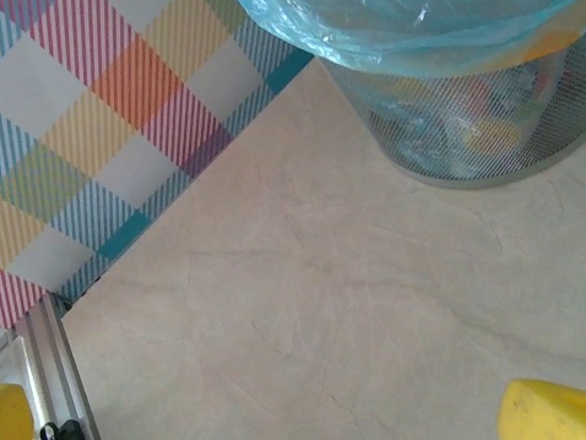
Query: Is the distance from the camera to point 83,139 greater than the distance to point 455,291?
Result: Yes.
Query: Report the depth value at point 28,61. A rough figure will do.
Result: ~50 cm.
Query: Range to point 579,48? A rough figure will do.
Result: ~33 cm.
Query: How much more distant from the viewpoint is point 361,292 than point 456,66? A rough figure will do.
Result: ~17 cm.
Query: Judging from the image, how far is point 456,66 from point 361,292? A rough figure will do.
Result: ~23 cm.
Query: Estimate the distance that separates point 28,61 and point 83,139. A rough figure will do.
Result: ~11 cm.
